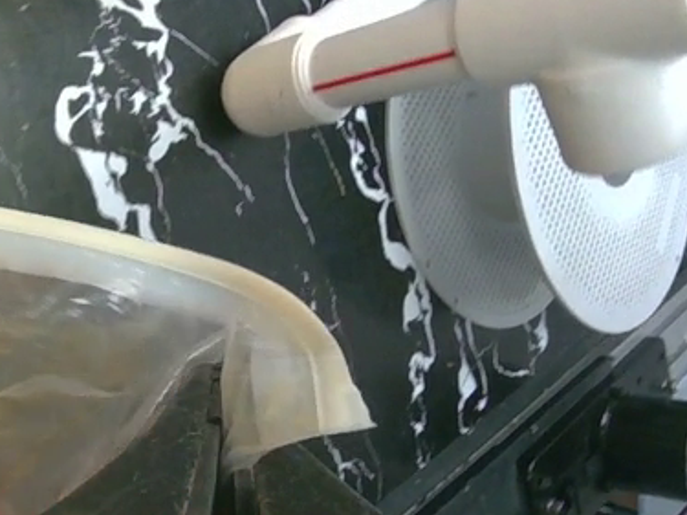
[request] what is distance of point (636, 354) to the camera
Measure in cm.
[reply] About 57.7 cm
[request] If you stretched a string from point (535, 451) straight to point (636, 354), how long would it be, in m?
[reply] About 0.142 m
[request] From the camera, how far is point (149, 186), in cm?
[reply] About 28.6 cm
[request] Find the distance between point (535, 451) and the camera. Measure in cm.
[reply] About 47.8 cm
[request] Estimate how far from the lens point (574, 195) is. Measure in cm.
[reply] About 38.3 cm
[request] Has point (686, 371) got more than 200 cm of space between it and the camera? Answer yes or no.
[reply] No
